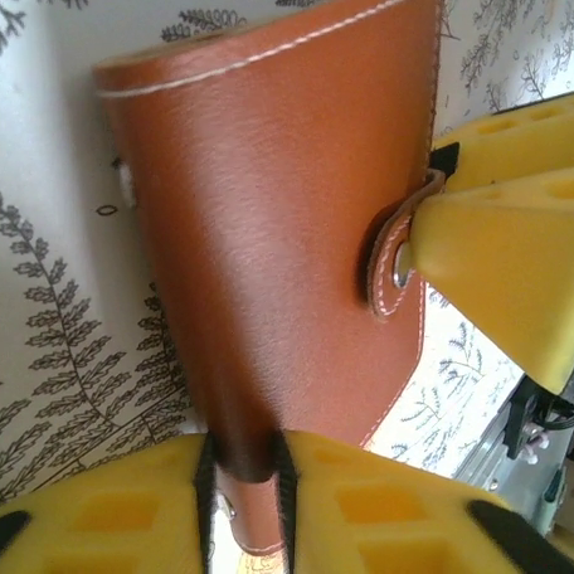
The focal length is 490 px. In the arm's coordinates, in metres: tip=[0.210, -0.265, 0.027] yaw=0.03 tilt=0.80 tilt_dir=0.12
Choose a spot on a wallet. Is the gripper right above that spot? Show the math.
Wallet: pixel (273, 140)
Going straight down, the gripper lands at: (249, 452)
Offset right in the picture: about 0.001 m
Offset up in the picture: about 0.058 m
Picture right, in the arm's axes = (cos(yaw), sin(yaw)) = (cos(0.03), sin(0.03)) = (1.000, 0.030)
Picture up, in the arm's axes = (-sin(yaw), cos(yaw)) = (-0.030, 1.000)
Move = offset right * picture right + offset up * picture up = 0.001 * (1.000, 0.030) + 0.058 * (-0.030, 1.000) = (-0.001, 0.058) m
Target = tip + move = (0.210, -0.265) + (-0.001, 0.058) = (0.209, -0.207) m
Length of the move = sqrt((-0.001)^2 + 0.058^2) = 0.058 m
Lined up (within 0.02 m)? 0.058 >= 0.02, so no
